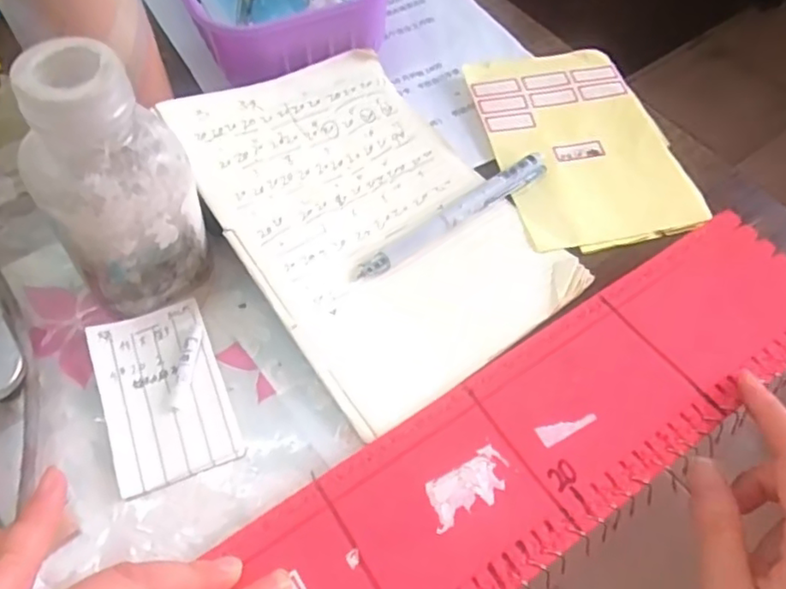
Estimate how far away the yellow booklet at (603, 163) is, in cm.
38.3
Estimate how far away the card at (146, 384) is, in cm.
29.6
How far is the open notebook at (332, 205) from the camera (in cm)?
34.0
